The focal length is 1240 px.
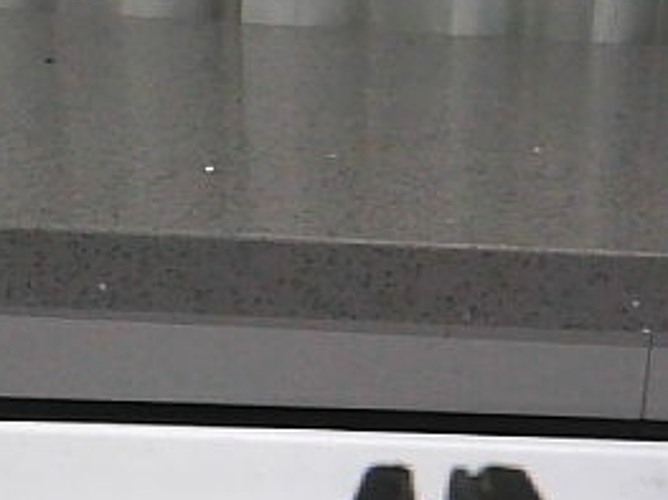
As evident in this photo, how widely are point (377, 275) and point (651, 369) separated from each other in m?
0.14

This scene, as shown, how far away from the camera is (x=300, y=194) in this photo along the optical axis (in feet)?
2.10

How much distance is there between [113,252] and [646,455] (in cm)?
26.4

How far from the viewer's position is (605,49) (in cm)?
110.7

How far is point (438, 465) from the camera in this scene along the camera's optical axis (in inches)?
22.19

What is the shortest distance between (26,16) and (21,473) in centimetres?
68.0

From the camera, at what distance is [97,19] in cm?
116.3

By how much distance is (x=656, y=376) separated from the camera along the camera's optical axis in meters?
0.59

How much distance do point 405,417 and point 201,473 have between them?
10.5 cm

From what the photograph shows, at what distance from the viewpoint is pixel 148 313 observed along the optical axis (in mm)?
588

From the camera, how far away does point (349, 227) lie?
0.59 metres

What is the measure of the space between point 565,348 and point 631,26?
2.098ft

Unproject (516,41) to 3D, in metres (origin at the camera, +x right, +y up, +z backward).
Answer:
(0.168, 0.191, -1.136)

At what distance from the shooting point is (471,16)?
1.15 meters

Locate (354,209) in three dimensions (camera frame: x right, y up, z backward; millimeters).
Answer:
(10, 20, -617)

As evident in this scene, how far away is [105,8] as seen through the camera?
3.878 feet

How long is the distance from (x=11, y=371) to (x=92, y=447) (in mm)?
60

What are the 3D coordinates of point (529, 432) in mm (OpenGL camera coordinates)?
(95, -90, -602)
